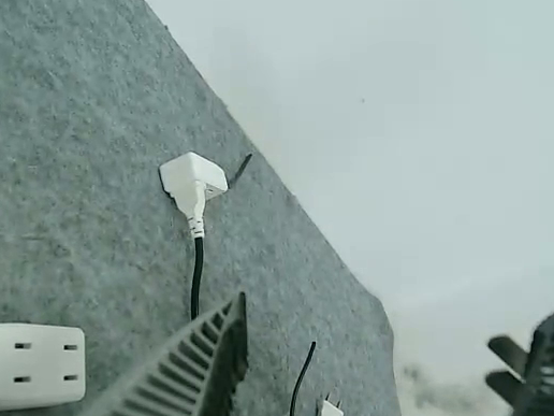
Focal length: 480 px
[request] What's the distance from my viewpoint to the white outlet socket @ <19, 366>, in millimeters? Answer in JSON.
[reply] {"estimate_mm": 177}
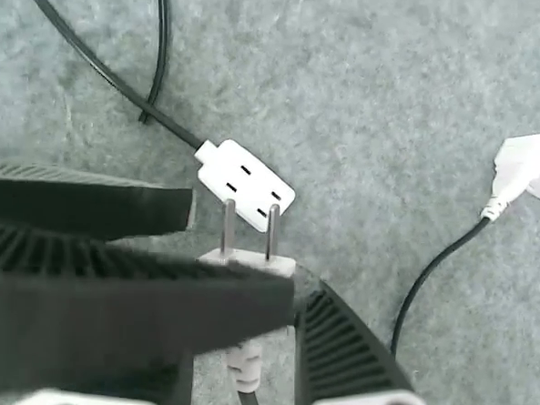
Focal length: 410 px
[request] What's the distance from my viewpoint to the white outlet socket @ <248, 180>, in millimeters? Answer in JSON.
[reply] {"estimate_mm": 222}
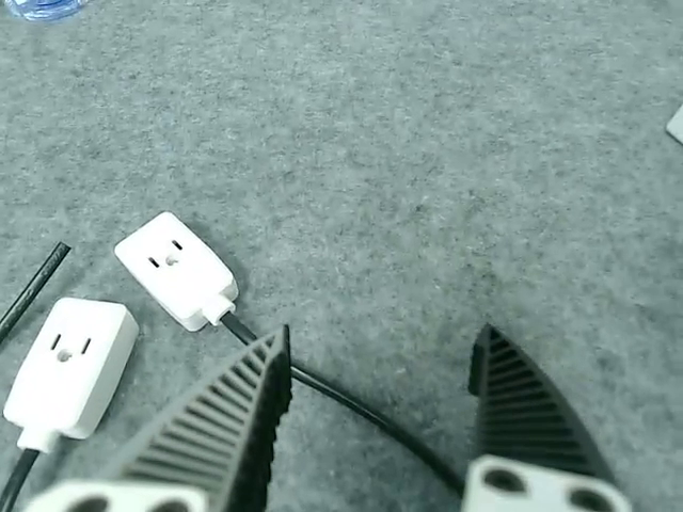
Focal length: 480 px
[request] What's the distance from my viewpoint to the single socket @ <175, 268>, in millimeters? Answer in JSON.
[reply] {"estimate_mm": 200}
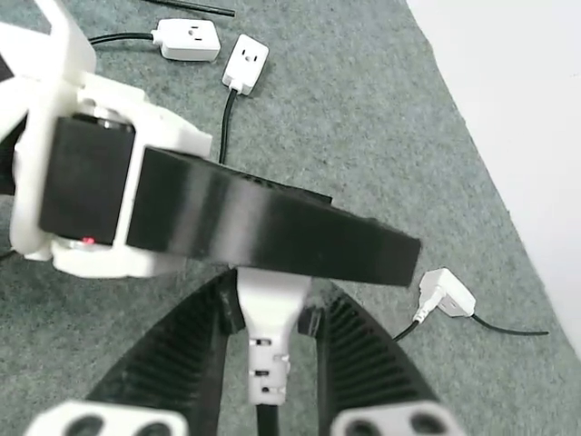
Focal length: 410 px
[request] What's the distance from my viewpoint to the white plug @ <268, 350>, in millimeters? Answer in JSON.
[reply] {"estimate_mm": 111}
